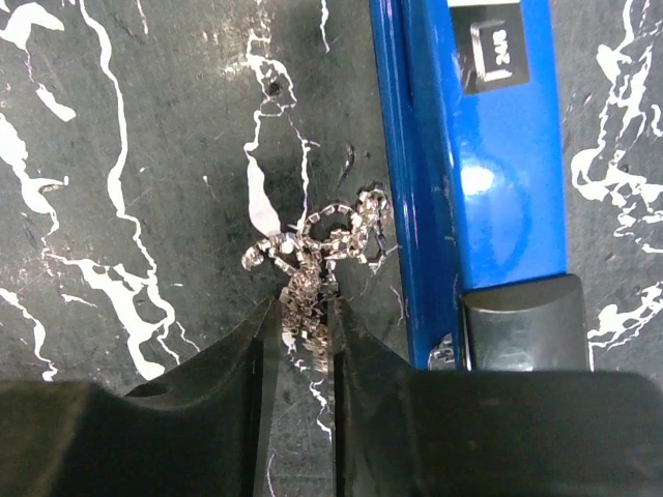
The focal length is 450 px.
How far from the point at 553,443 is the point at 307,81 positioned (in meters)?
0.114

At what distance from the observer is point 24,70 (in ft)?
0.399

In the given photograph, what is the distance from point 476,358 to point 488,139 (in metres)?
0.045

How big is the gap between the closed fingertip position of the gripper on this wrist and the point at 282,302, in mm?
7

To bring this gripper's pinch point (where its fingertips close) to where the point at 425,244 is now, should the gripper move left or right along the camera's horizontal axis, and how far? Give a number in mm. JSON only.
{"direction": "right", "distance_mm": 37}

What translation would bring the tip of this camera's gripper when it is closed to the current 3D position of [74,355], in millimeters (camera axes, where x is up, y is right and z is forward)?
(-19, -82, 9)

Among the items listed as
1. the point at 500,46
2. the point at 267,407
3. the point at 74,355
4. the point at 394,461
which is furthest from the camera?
the point at 74,355

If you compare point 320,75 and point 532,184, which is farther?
point 320,75

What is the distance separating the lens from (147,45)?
120 mm

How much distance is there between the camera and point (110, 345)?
0.157 metres

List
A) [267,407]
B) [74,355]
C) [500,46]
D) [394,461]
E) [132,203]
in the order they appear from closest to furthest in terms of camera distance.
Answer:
1. [394,461]
2. [500,46]
3. [267,407]
4. [132,203]
5. [74,355]

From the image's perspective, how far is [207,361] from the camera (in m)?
0.088

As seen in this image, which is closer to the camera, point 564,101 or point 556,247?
point 556,247

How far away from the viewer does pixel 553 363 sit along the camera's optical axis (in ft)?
0.314

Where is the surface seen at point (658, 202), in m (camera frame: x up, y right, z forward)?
(0.014, 0.102, 0.141)

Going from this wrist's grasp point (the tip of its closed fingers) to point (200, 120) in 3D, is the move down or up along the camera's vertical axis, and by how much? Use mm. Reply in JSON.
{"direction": "up", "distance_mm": 56}

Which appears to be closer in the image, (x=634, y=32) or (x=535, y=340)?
(x=535, y=340)

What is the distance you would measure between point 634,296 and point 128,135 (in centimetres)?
17.2

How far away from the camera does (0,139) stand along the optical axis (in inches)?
5.05

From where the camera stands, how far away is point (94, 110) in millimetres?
126

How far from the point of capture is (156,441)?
4.7 centimetres

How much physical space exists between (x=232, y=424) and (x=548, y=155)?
0.253ft

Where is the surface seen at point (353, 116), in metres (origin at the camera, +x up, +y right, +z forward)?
(0.038, 0.006, 0.129)

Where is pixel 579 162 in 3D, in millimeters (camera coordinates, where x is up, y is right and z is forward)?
(26, 74, 135)

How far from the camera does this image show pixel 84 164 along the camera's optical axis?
132 mm

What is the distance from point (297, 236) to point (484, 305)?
0.067m

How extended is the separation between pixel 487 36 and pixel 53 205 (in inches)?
5.07
